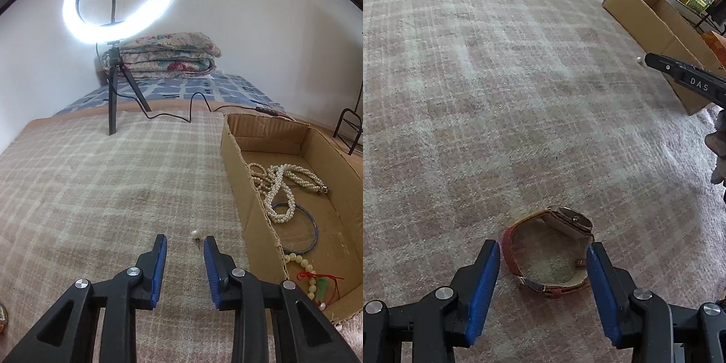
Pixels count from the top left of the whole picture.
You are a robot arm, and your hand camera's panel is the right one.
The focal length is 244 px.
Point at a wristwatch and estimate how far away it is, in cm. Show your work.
Location: (552, 248)
Edges: (508, 271), (593, 236)
Apparent size = sqrt((593 - 508)^2 + (271 - 236)^2) = 92 px
Physical size: about 5.9 cm
Distance = focal length * physical size / apparent size = 244 * 5.9 / 92 = 15.6 cm
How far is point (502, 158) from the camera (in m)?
0.169
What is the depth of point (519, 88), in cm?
19.5
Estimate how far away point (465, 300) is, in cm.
7.4
